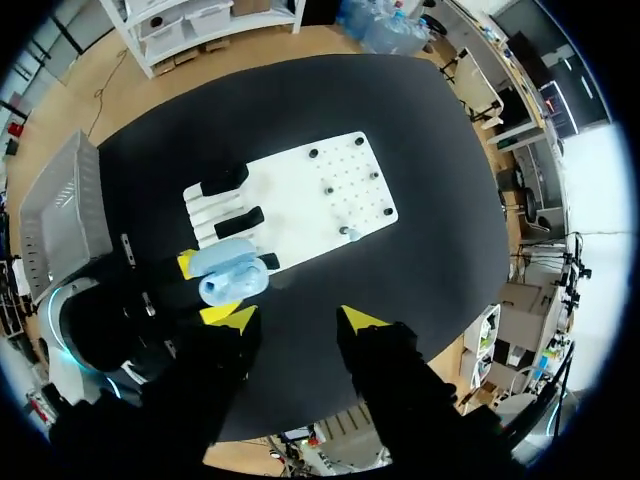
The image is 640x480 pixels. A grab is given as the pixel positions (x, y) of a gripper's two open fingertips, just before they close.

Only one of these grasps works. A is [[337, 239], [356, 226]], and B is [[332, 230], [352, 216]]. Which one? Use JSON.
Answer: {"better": "A", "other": "slips"}

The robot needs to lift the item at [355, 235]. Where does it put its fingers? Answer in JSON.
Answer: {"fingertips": [[336, 239], [357, 227]]}

